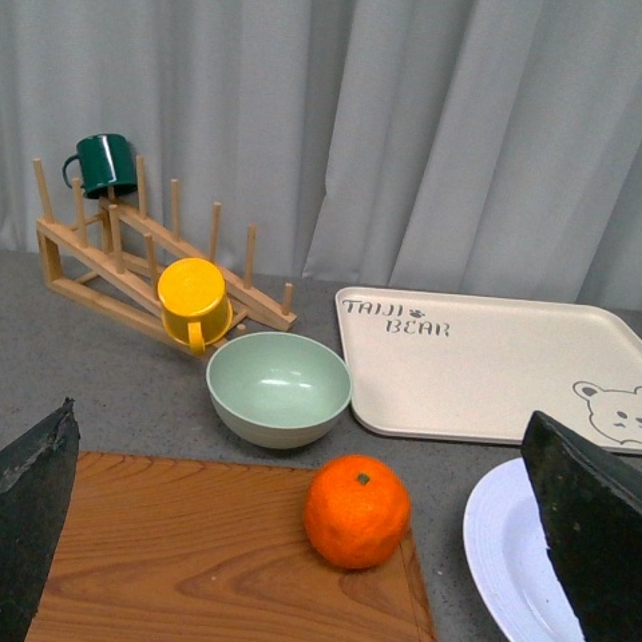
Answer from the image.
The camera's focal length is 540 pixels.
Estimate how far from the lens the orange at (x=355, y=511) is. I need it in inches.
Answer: ~14.1 inches.
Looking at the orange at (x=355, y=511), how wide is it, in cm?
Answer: ~7.5 centimetres.
